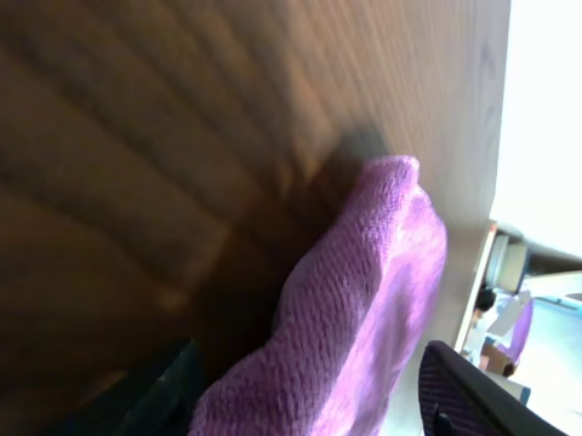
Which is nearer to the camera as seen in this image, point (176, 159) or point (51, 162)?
point (51, 162)

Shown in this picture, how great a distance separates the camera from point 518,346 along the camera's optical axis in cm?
159.6

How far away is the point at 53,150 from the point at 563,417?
10.445ft

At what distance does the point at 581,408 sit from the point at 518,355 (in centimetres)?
123.5

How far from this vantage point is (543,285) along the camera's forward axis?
1.406 m

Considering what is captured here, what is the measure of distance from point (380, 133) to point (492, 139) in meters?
0.467

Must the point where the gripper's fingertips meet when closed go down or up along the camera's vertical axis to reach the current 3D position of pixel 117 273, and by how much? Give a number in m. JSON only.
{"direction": "up", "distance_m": 0.023}

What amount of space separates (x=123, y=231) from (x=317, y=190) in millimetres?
74

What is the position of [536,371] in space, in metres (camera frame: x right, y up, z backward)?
(1.579, -0.987, -2.447)

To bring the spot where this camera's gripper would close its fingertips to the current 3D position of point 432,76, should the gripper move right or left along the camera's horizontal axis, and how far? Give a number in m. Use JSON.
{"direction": "right", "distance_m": 0.077}

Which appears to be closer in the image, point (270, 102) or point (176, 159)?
point (176, 159)

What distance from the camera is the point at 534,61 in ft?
1.637

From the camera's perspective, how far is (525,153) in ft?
2.407

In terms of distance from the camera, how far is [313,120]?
0.121m

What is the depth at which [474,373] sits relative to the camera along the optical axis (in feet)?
0.245

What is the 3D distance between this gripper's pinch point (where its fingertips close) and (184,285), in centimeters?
3.3

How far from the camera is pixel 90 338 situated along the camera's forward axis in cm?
7.4

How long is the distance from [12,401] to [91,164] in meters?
0.041

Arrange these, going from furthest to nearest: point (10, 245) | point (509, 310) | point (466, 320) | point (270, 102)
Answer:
point (509, 310) → point (466, 320) → point (270, 102) → point (10, 245)

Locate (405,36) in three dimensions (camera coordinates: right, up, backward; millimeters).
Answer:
(50, 78, -168)

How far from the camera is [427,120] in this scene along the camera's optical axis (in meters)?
0.231

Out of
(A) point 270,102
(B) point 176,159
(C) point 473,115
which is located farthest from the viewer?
(C) point 473,115

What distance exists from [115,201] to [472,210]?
57.1 centimetres

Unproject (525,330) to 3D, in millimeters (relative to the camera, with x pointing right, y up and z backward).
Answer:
(952, -455, -1549)

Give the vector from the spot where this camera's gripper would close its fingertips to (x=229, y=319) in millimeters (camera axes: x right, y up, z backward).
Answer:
(-20, 5, -16)

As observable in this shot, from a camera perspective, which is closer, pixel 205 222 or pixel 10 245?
pixel 10 245

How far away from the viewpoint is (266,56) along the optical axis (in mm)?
95
